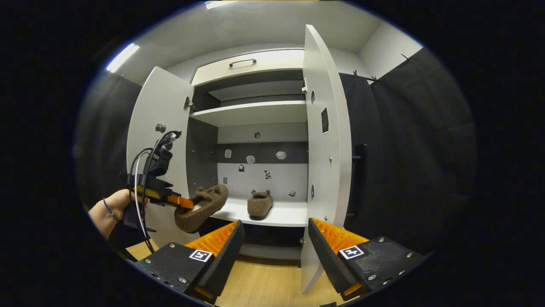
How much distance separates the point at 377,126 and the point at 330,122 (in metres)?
0.89

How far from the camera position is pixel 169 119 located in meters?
0.41

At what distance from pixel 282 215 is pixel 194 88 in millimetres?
801

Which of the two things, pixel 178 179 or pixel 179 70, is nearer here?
pixel 178 179

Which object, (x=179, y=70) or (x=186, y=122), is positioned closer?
(x=186, y=122)

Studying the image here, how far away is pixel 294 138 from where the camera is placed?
29.92 inches

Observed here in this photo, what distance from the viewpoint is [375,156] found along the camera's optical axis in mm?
730

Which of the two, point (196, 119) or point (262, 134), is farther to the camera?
point (262, 134)

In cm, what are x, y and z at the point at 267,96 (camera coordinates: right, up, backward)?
(-3.4, 42.9, -76.5)

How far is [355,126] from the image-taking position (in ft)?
2.51

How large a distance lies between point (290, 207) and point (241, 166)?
0.39 metres

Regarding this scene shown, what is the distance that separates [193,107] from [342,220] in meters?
0.73

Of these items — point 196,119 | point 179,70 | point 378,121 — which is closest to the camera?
point 196,119

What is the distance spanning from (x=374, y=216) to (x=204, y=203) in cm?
108.0

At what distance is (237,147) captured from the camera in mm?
798

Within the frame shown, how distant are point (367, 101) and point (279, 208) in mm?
1014

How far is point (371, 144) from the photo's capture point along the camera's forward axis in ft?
2.43

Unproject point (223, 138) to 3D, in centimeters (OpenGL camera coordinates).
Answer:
(-31.2, 13.0, -80.9)

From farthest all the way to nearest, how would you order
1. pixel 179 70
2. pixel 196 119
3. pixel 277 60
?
pixel 179 70
pixel 196 119
pixel 277 60

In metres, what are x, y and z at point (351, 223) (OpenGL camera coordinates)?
(0.547, -0.524, -0.724)

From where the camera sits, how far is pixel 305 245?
1.136 feet

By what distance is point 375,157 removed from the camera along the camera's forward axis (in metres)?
0.73

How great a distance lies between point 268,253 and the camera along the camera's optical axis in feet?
1.50
